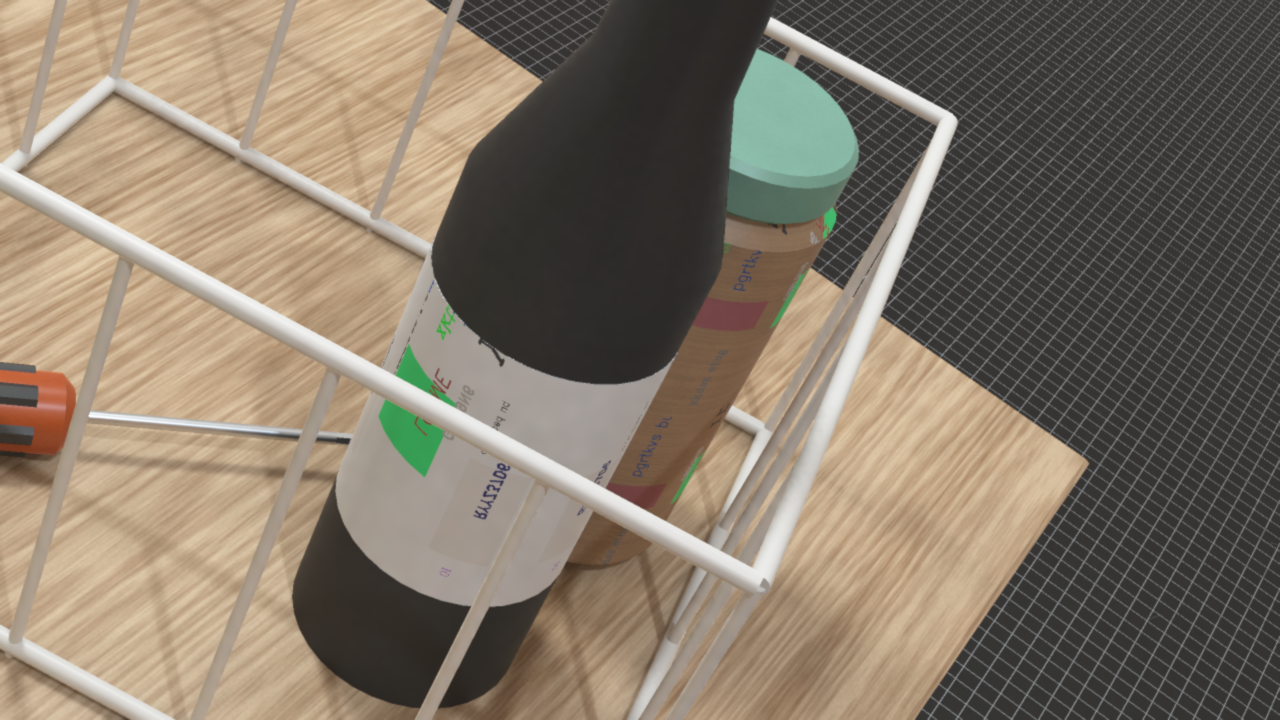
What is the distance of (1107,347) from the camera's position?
206.1 centimetres

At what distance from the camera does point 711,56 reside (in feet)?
1.324

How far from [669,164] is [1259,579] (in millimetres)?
1577

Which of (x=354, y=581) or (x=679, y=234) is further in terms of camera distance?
(x=354, y=581)

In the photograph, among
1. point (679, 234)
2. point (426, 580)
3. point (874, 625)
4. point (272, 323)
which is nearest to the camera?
point (272, 323)

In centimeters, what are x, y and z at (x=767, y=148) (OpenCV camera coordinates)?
(3.0, -5.0, 48.5)

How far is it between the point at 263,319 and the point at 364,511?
95 millimetres

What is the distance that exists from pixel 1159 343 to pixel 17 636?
5.807 feet

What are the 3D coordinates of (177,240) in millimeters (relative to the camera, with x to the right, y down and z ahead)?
(-135, -35, 602)

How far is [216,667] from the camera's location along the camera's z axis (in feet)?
1.490

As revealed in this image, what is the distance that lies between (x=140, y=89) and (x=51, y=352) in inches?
4.73

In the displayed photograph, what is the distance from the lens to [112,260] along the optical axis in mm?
585

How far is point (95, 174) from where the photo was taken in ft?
1.999

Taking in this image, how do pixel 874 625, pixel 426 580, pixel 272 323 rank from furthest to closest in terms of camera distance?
pixel 874 625
pixel 426 580
pixel 272 323

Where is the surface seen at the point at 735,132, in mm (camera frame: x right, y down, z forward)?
(23, -54, 485)

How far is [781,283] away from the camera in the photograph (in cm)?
50.3

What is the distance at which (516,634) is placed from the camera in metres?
0.506

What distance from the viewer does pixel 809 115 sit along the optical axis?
1.654ft

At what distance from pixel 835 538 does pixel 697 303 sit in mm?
192

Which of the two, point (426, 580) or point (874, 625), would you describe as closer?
point (426, 580)

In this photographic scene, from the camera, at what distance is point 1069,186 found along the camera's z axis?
2.275 m

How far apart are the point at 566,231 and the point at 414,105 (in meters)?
0.202

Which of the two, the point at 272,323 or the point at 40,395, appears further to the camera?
the point at 40,395
